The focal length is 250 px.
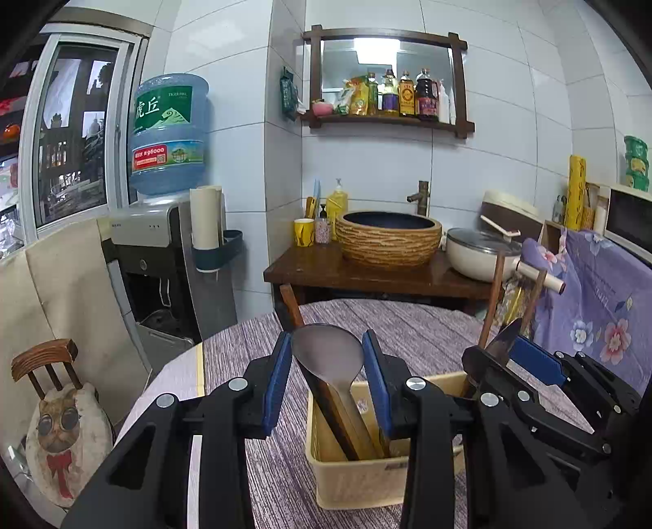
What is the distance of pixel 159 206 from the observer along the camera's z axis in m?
0.548

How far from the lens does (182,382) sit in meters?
0.328

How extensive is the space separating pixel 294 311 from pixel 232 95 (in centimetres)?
83.2

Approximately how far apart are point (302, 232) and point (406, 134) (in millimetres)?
640

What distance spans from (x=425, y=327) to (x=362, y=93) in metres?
0.926

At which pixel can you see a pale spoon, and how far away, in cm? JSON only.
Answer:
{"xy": [328, 358], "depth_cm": 11.9}

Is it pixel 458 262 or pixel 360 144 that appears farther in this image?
pixel 360 144

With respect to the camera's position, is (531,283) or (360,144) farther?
(360,144)

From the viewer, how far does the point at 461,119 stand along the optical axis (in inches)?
32.46

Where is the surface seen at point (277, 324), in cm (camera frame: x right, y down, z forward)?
(-10.3, 10.7, 50.7)

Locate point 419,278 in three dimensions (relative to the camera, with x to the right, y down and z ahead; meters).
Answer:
(0.286, 0.017, 0.731)

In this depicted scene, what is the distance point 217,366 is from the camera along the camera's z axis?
0.380 metres

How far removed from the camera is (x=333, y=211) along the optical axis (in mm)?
1053

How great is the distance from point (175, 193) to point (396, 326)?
2.333 feet

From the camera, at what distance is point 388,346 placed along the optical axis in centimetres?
44.8

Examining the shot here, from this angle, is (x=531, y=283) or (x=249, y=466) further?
(x=531, y=283)

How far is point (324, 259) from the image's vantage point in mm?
885

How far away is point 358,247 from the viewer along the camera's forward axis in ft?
2.531
